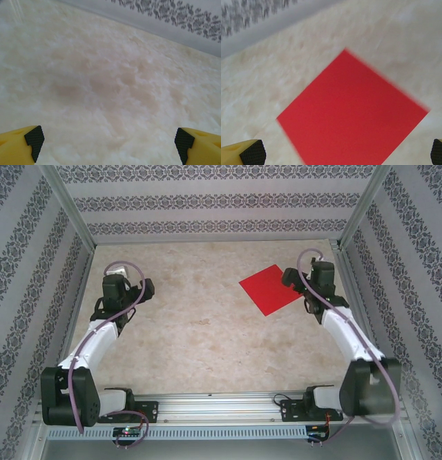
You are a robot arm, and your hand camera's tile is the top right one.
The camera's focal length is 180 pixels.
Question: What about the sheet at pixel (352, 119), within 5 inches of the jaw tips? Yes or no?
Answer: no

